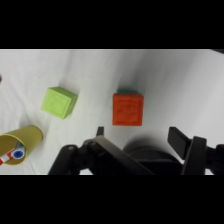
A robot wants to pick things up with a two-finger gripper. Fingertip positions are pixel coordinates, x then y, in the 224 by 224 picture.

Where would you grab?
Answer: [[106, 108], [145, 108]]

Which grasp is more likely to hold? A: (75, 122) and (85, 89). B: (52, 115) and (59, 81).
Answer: B

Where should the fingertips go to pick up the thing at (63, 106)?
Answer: [[58, 83], [66, 118]]

